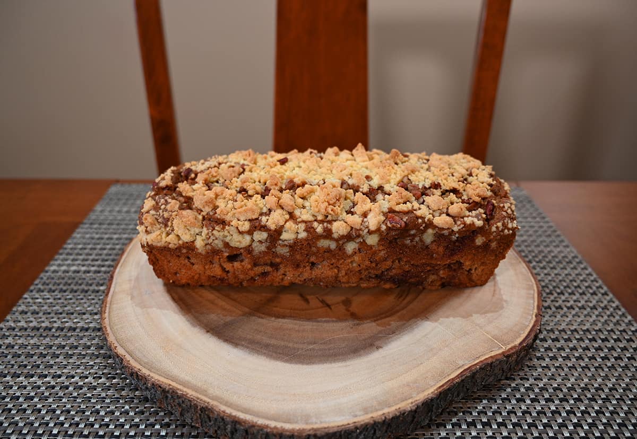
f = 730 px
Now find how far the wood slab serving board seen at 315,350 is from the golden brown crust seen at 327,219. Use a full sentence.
Going straight from the golden brown crust seen at 327,219 to the wood slab serving board seen at 315,350 covers 7.9 centimetres.
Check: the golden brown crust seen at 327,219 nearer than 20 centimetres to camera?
No
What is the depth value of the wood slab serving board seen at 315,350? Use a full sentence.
From the viewpoint of this photo, the wood slab serving board seen at 315,350 is 42.2 centimetres away.
